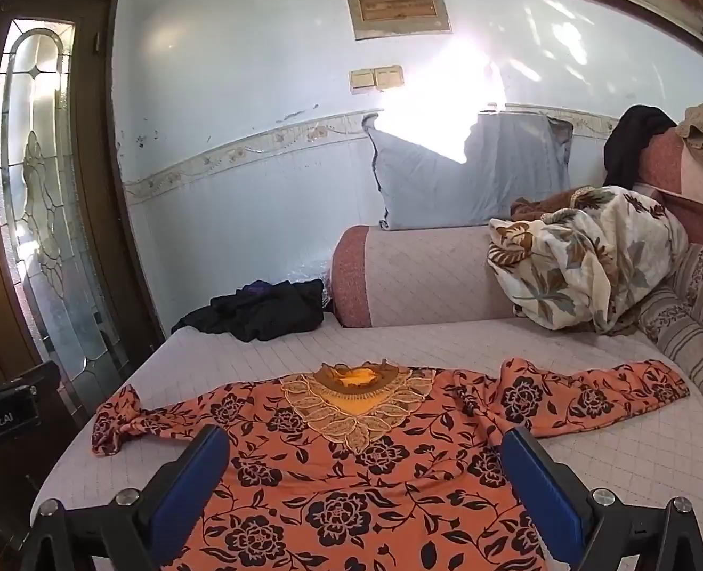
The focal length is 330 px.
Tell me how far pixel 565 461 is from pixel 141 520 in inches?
18.57

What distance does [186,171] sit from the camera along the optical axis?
1116 mm

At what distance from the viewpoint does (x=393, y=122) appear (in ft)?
3.03

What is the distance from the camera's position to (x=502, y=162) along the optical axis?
33.68 inches

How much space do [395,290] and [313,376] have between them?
32.8 cm

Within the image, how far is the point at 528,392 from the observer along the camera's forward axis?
0.44m

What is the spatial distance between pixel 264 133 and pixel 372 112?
377 millimetres

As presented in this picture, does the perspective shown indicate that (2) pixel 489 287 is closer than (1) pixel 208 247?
Yes

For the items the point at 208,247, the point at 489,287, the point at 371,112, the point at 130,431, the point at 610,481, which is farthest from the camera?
the point at 208,247

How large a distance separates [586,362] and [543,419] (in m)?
0.20

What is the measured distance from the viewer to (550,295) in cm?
63.4

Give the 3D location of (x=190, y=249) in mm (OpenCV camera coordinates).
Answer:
(-654, -160, 1224)

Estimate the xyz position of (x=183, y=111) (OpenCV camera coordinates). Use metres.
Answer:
(-0.652, -0.700, 1.040)

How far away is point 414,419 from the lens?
472mm

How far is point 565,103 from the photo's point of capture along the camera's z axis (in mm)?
856

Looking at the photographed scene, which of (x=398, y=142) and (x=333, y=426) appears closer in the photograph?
(x=333, y=426)

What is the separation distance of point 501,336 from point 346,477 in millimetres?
477

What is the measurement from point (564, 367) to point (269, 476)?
1.784ft

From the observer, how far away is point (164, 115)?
104.8cm

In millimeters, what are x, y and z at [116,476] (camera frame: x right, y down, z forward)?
(-406, 303, 380)

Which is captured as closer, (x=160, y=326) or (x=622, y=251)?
(x=622, y=251)

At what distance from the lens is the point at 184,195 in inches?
45.27

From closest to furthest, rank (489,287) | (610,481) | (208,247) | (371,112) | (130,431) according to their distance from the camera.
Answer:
1. (610,481)
2. (130,431)
3. (489,287)
4. (371,112)
5. (208,247)
